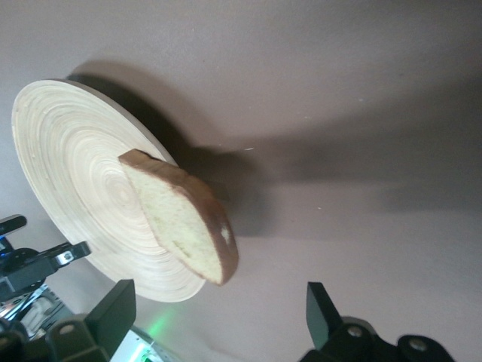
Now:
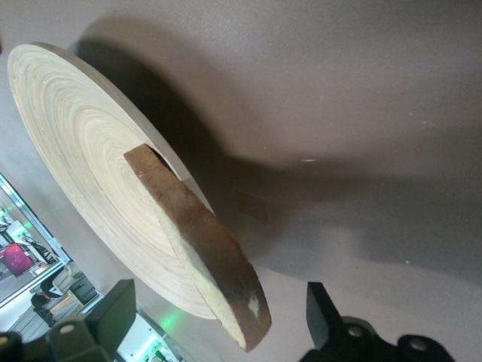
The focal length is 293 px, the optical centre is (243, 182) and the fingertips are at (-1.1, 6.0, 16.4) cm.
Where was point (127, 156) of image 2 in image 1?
[122, 157]
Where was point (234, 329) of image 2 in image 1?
[213, 262]
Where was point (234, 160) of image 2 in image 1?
[198, 149]
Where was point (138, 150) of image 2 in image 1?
[129, 153]
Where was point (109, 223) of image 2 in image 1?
[91, 238]
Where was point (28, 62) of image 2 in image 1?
[36, 95]
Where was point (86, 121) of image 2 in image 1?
[76, 142]
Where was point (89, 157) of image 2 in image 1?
[75, 176]
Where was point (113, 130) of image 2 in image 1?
[102, 144]
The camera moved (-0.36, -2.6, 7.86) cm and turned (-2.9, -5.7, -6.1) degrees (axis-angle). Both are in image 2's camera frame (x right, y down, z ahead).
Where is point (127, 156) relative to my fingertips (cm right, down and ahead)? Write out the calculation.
In image 1: (122, 157)
Lens distortion: small
With the camera's turn undone = (122, 157) rotated by (2.9, 5.7, 6.1) degrees = (158, 132)
Shift in x = 158 - 127 = 31 px
Pixels from centre = 158 - 243 = -85 px
Depth = (focal length * move right - pixels from centre * move ahead) / shift = (293 * (-0.36) - (-85) * 7.86) / 31 = (-105.48 - (-668.1)) / 31 = 562.62 / 31 = 18.1 cm
Right of the camera = (x - centre x) * depth / focal length = (127 - 243) * 18.1 / 293 = -7.2 cm
Down from the camera = (y - centre y) * depth / focal length = (156 - 182) * 18.1 / 293 = -1.6 cm
From the fingertips = (right, down, depth) - fingertips = (-7.2, -1.6, 18.1) - (-1.1, 6.0, 16.4) = (-6.1, -7.6, 1.7) cm
Would closing now pinch that exact spot? no
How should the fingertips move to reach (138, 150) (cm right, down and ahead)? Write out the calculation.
In image 1: (129, 153)
Lens distortion: small
With the camera's turn undone = (129, 153) rotated by (2.9, 5.7, 6.1) degrees = (165, 129)
Shift in x = 165 - 138 = 27 px
Pixels from centre = 165 - 243 = -78 px
Depth = (focal length * move right - pixels from centre * move ahead) / shift = (293 * (-0.36) - (-78) * 7.86) / 27 = (-105.48 - (-613.08)) / 27 = 507.6 / 27 = 18.8 cm
Right of the camera = (x - centre x) * depth / focal length = (138 - 243) * 18.8 / 293 = -6.7 cm
Down from the camera = (y - centre y) * depth / focal length = (150 - 182) * 18.8 / 293 = -2.1 cm
From the fingertips = (right, down, depth) - fingertips = (-6.7, -2.1, 18.8) - (-1.1, 6.0, 16.4) = (-5.6, -8.1, 2.4) cm
Would closing now pinch that exact spot? no
